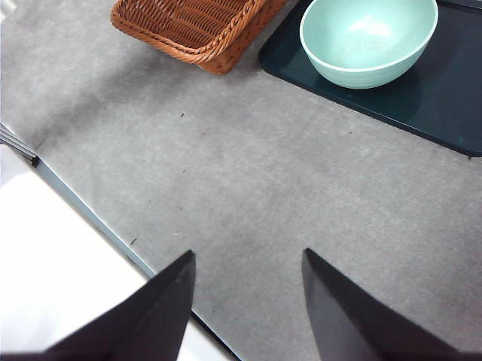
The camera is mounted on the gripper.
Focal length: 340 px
The bowl at (367, 41) is on the left or the right of the end effector? Tell me briefly. From the hand's current position, the bowl at (367, 41) is to the right.
